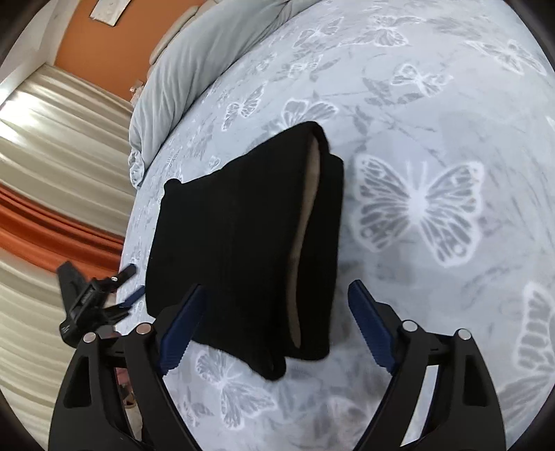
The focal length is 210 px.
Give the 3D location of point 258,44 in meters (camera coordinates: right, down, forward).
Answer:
(-0.064, -0.651, 0.565)

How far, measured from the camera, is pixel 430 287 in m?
0.107

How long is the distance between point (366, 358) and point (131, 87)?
2614 mm

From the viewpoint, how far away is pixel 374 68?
190 mm

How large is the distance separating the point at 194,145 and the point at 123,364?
1.776 feet

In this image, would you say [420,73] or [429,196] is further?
[420,73]

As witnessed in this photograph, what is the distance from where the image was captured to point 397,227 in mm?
136

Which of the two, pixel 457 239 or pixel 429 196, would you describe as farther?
pixel 429 196

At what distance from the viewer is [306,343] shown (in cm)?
13.7

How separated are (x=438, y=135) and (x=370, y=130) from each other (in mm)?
66

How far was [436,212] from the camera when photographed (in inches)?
4.63

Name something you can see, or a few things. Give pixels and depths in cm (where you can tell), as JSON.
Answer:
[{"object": "pants", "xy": [243, 243]}, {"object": "bed", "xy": [434, 115], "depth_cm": 13.0}]

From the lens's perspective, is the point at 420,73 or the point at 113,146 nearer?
the point at 420,73

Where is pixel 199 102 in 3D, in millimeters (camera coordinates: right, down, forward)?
(-307, -495, 717)

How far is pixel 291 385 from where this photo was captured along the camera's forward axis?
0.143m

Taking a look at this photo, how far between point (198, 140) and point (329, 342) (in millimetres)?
533

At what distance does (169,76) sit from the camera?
61.3 centimetres

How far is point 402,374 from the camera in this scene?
0.044 m
